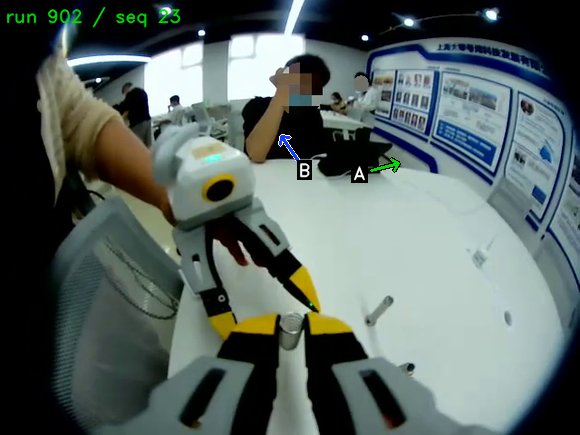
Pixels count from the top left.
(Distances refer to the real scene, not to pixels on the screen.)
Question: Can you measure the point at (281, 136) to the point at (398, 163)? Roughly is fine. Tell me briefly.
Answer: The distance is about 3.2 m.

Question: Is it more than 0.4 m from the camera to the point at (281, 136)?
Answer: Yes

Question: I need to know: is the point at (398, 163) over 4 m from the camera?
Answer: No

